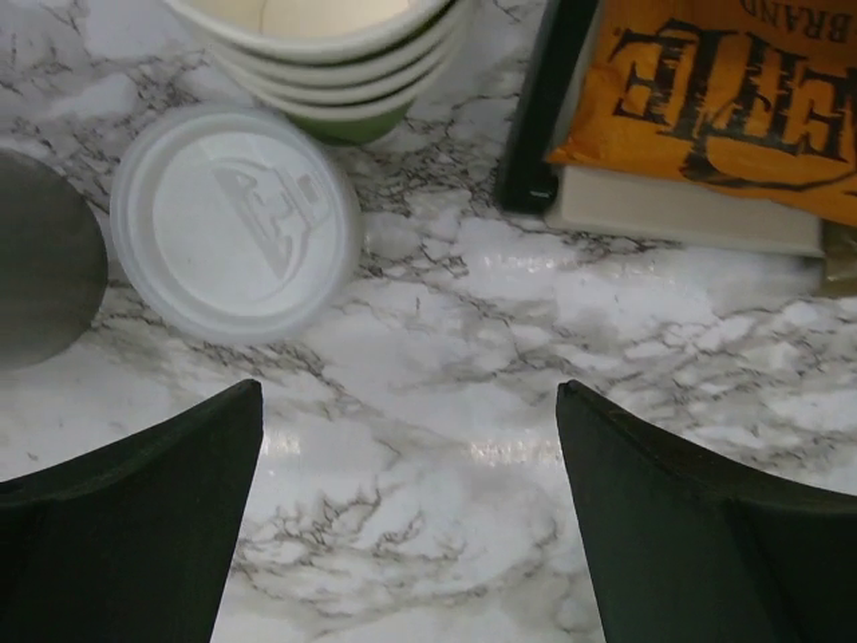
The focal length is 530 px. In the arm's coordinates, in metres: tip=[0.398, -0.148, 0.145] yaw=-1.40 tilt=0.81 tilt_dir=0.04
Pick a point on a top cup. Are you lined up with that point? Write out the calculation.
Top cup: at (338, 40)
Where the gripper would land if lowered straight down: (387, 346)
Error right in the image: about -0.016 m
Error up in the image: about 0.081 m
Image right, in the arm's axes = (cos(yaw), sin(yaw)) = (cos(-1.40), sin(-1.40)) = (0.170, -0.985)
Image up, in the arm's axes = (-sin(yaw), cos(yaw)) = (0.985, 0.170)
Move = error right * image right + error up * image up = -0.016 * (0.170, -0.985) + 0.081 * (0.985, 0.170) = (0.077, 0.030) m
Target = tip + move = (0.398, -0.148) + (0.077, 0.030) = (0.475, -0.118) m
Length of the move = sqrt(0.077^2 + 0.030^2) = 0.083 m
Lined up (within 0.02 m)? 0.083 >= 0.02, so no
